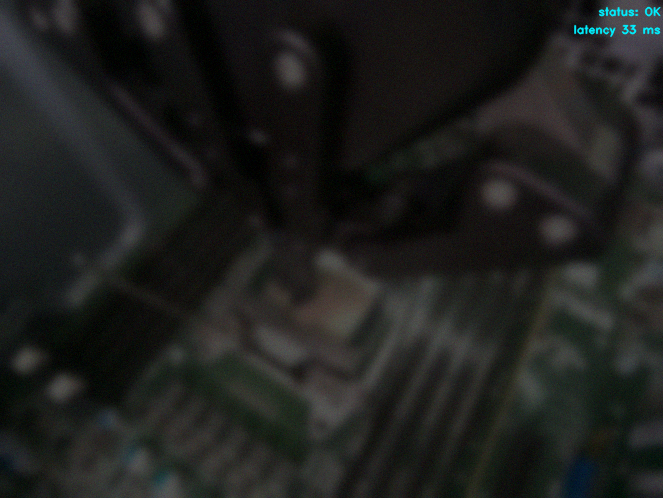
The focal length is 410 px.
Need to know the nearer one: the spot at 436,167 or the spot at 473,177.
The spot at 473,177.

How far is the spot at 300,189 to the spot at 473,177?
38 millimeters.

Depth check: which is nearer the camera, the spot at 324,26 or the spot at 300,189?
The spot at 324,26.

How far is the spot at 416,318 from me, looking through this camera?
174 millimeters.

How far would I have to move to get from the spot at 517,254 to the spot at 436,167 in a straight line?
34 millimeters.

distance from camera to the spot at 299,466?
148 millimeters.

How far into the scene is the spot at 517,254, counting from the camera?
80 millimeters.

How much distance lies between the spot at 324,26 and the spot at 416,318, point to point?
135 millimeters.

